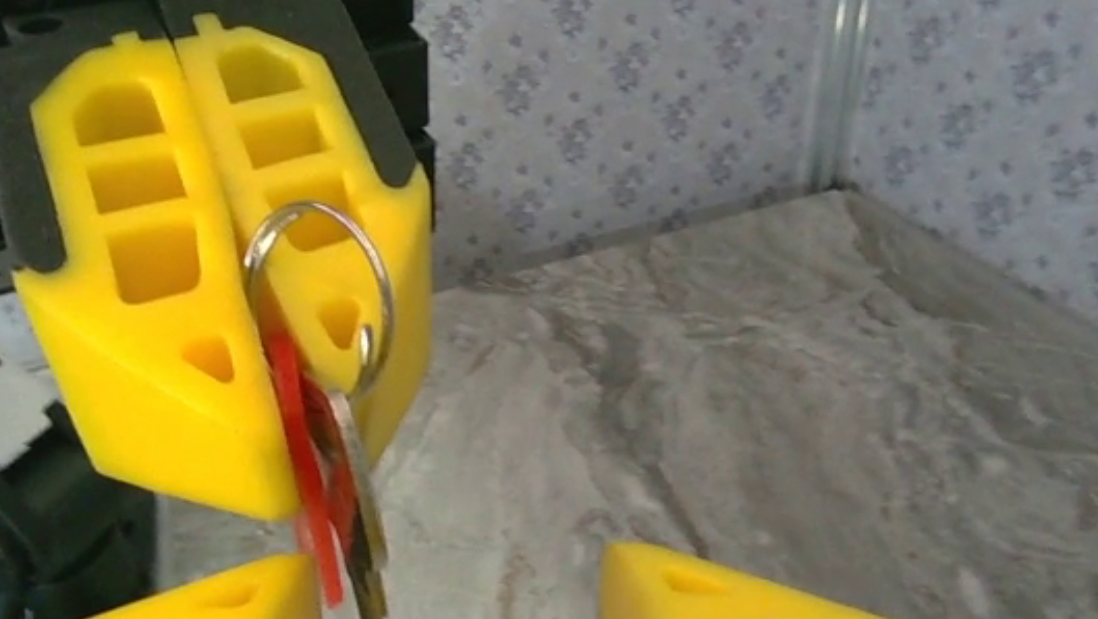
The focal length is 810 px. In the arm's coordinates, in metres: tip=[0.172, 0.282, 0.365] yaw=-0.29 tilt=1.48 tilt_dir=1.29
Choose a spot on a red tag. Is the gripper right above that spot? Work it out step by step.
Red tag: at (285, 360)
Where the gripper would land: below the picture
Gap right in the picture: about -0.018 m
Gap up in the picture: about 0.011 m
Picture right, in the arm's axes = (cos(yaw), sin(yaw)) = (cos(-0.29), sin(-0.29)) = (0.958, -0.286)
Picture up, in the arm's axes = (-sin(yaw), cos(yaw)) = (0.286, 0.958)
Move = gap right * picture right + gap up * picture up = -0.018 * (0.958, -0.286) + 0.011 * (0.286, 0.958) = (-0.014, 0.016) m
Goal = tip + move = (0.172, 0.282) + (-0.014, 0.016) = (0.158, 0.298) m
Distance to move = sqrt((-0.014)^2 + 0.016^2) = 0.021 m
Lined up (within 0.02 m)? 0.021 >= 0.02, so no
